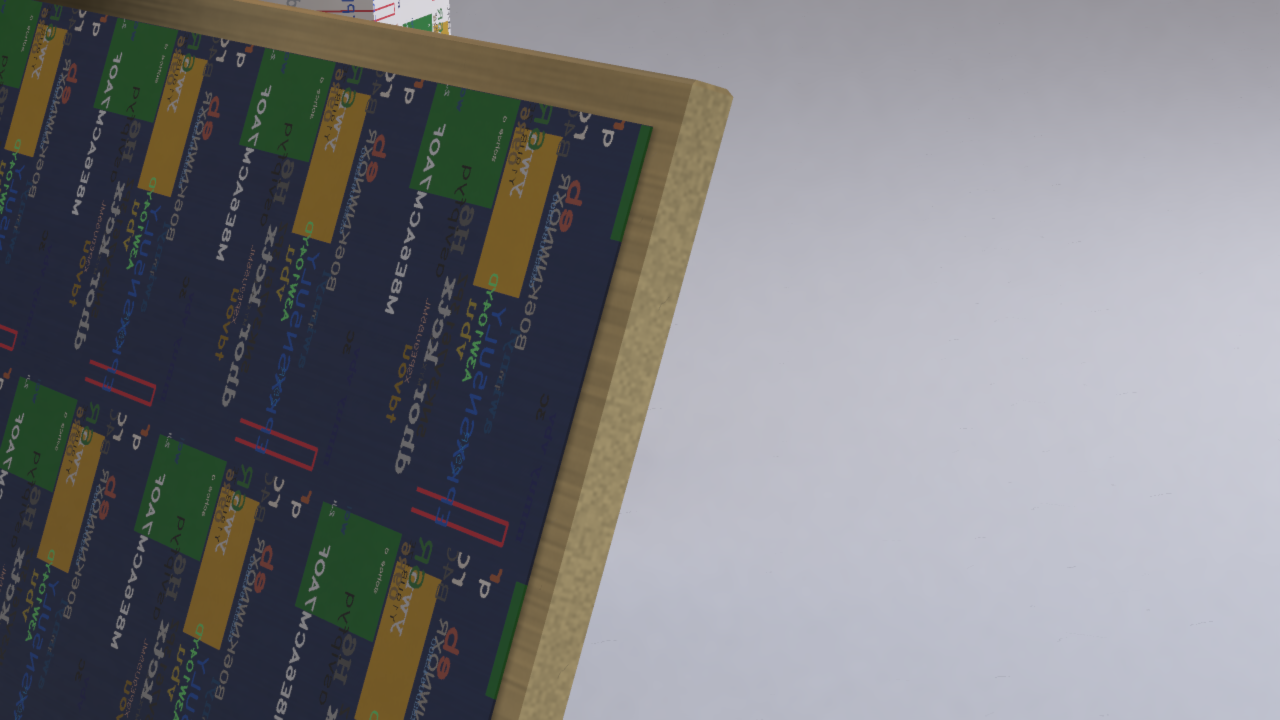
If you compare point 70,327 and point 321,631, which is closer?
point 321,631

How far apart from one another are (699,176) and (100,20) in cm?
25.5

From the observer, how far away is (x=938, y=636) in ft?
3.903

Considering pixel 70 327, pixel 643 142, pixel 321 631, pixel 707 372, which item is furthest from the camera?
pixel 707 372

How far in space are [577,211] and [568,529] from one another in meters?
0.056

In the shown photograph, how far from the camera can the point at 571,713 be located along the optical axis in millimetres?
1129

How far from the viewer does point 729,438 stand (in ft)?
4.780

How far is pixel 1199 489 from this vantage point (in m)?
1.352

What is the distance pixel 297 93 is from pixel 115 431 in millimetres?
85

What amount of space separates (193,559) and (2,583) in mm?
91

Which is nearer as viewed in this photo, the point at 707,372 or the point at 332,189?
the point at 332,189

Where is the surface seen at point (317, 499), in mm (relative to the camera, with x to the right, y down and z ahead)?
(-58, 25, 816)

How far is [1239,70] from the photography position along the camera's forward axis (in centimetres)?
233.2

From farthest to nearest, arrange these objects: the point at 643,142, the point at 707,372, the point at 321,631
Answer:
the point at 707,372 > the point at 321,631 > the point at 643,142

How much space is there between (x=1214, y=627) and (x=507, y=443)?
1.523 ft

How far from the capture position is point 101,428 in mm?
907

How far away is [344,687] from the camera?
2.592 feet

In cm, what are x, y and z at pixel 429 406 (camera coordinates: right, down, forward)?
(-3.7, 0.8, 78.7)

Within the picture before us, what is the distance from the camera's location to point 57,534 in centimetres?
91.4

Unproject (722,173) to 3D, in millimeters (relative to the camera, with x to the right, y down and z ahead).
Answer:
(37, -84, 2046)

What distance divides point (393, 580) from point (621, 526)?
554mm

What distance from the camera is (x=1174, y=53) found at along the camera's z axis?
241.5cm
